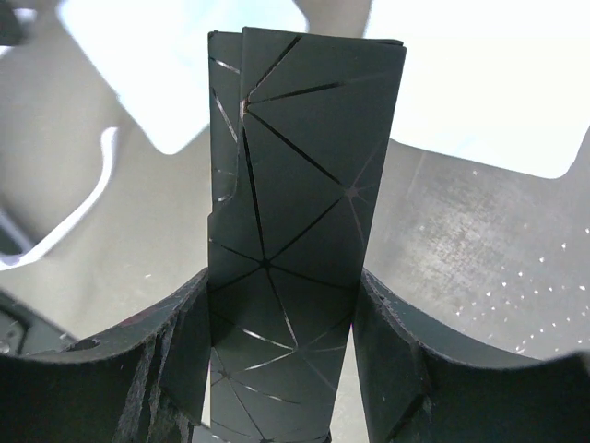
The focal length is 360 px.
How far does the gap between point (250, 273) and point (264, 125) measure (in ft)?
0.16

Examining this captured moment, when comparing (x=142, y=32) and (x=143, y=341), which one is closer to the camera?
(x=143, y=341)

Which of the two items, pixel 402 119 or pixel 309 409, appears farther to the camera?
pixel 402 119

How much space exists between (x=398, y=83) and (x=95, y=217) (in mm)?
284

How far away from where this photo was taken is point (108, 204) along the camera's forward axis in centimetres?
29.5

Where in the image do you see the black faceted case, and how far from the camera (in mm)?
(295, 185), 108 mm

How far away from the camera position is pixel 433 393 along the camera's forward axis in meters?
0.06

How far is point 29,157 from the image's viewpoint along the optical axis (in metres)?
0.30

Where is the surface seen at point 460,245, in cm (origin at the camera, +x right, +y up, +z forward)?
(11.1, -1.4, 24.2)

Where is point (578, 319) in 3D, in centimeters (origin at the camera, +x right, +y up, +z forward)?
(18.7, -6.3, 23.6)

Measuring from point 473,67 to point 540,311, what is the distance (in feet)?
0.54

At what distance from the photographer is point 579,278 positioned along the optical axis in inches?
9.05

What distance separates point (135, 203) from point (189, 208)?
0.05 meters

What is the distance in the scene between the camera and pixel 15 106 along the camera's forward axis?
11.55 inches

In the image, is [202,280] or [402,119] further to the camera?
[402,119]

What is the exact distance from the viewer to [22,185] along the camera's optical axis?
0.31m

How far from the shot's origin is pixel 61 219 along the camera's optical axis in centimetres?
30.9

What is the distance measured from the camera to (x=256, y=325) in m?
0.13
